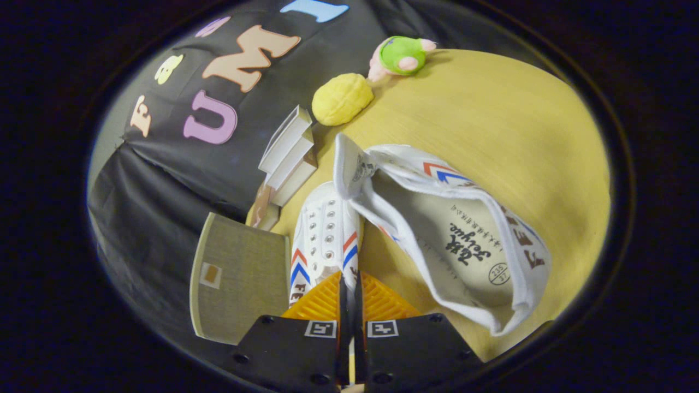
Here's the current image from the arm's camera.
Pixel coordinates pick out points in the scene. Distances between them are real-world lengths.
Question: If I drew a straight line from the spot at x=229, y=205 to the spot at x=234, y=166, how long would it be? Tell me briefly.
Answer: roughly 28.4 cm

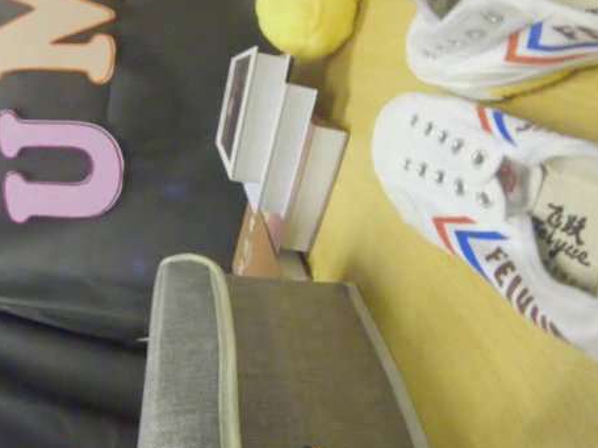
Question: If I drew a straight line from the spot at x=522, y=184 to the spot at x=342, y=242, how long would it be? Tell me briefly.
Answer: roughly 28.2 cm

